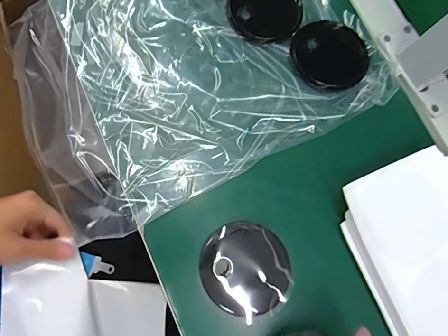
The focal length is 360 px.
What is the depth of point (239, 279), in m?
0.311
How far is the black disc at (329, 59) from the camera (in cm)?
36.4
